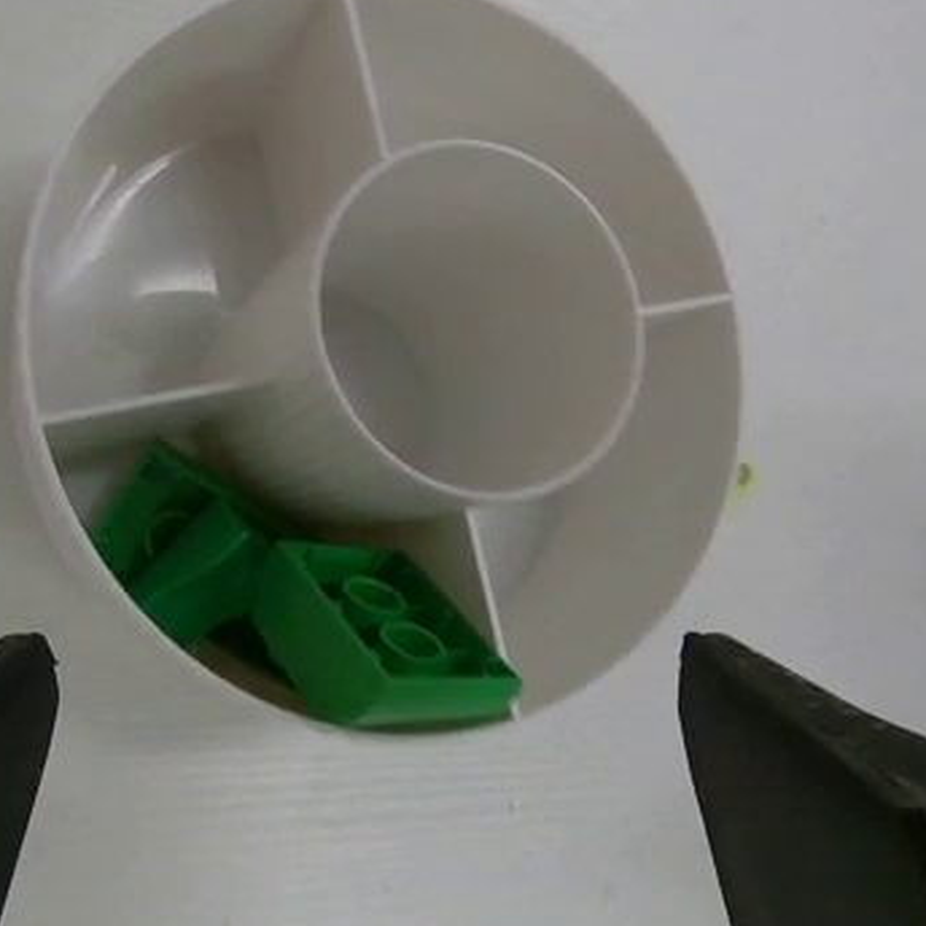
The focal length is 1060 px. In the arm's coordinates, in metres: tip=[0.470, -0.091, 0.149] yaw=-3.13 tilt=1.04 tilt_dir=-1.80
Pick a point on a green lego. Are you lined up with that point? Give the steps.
Green lego: at (367, 636)
Where the gripper would land if it went straight down: (240, 656)
Offset right in the image ~ 0.019 m
Offset up in the image ~ 0.004 m
Image right, in the arm's axes = (cos(yaw), sin(yaw)) = (cos(-3.13), sin(-3.13)) = (-1.000, -0.012)
Image up, in the arm's axes = (-sin(yaw), cos(yaw)) = (0.012, -1.000)
Move = offset right * image right + offset up * image up = 0.019 * (-1.000, -0.012) + 0.004 * (0.012, -1.000) = (-0.019, -0.004) m
Goal = tip + move = (0.470, -0.091) + (-0.019, -0.004) = (0.451, -0.095) m
Length of the move = sqrt((-0.019)**2 + (-0.004)**2) = 0.019 m
Lined up (within 0.02 m)? 0.019 < 0.02, so yes
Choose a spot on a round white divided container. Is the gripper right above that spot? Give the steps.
Round white divided container: at (367, 246)
Where the gripper would land if it went straight down: (240, 656)
Offset right in the image ~ 0.021 m
Offset up in the image ~ 0.084 m
Image right, in the arm's axes = (cos(yaw), sin(yaw)) = (cos(-3.13), sin(-3.13)) = (-1.000, -0.012)
Image up, in the arm's axes = (-sin(yaw), cos(yaw)) = (0.012, -1.000)
Move = offset right * image right + offset up * image up = 0.021 * (-1.000, -0.012) + 0.084 * (0.012, -1.000) = (-0.020, -0.084) m
Goal = tip + move = (0.470, -0.091) + (-0.020, -0.084) = (0.450, -0.175) m
Length of the move = sqrt((-0.020)**2 + (-0.084)**2) = 0.086 m
Lined up (within 0.02 m)? 0.086 >= 0.02, so no
